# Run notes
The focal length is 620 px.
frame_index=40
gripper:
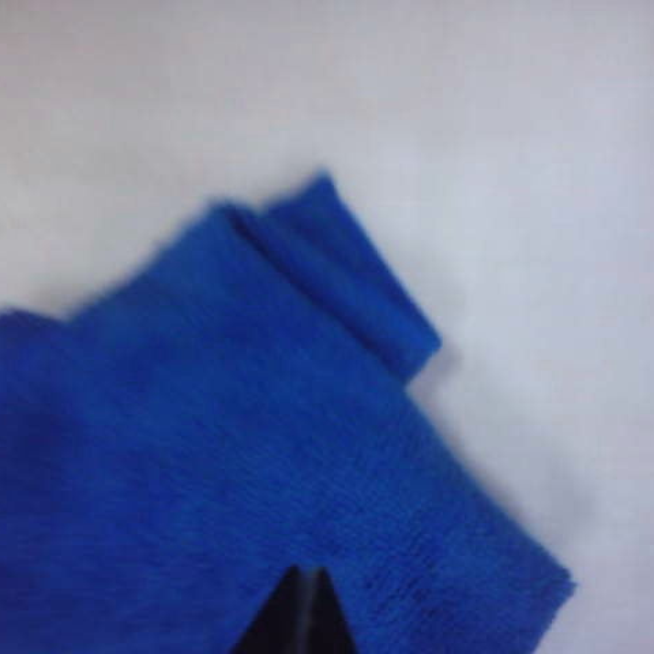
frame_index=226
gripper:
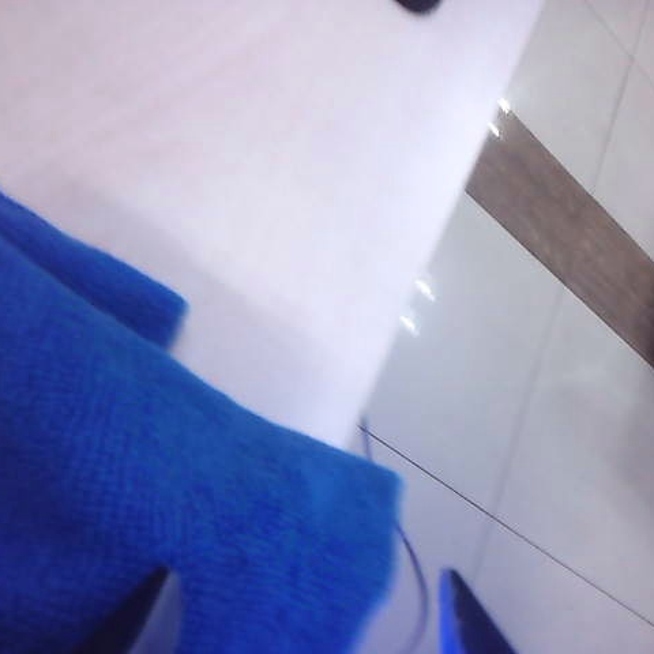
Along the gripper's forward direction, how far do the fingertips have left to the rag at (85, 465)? approx. 0.021 m
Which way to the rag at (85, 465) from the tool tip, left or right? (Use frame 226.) left
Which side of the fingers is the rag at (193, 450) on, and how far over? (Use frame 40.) left: 0.034 m
